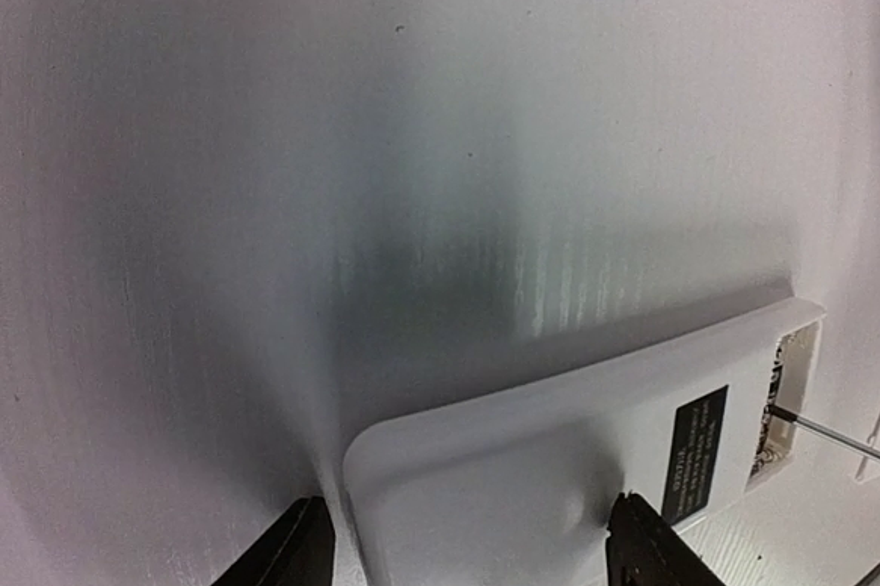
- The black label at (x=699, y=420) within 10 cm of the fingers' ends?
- Yes
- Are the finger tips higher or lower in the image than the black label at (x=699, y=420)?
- Lower
